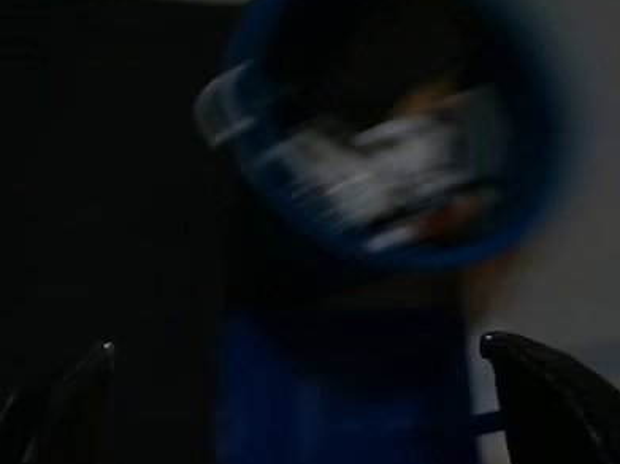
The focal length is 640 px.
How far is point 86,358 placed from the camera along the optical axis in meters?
0.101

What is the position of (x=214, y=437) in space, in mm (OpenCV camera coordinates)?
(-105, 228, 696)

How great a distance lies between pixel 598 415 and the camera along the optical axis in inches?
3.31

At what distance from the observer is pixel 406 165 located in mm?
567

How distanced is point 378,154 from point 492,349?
46.5 centimetres

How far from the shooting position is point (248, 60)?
545mm

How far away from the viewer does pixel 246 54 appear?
0.544 metres

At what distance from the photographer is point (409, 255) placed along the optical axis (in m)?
0.535

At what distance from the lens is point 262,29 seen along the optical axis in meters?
0.548

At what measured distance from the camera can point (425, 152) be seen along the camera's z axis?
0.577 metres

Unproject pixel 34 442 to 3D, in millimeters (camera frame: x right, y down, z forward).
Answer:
(-34, 26, 75)

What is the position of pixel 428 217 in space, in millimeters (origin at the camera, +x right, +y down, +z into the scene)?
(99, -12, 560)

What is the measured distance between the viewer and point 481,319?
682 mm

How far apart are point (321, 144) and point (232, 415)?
33.0cm
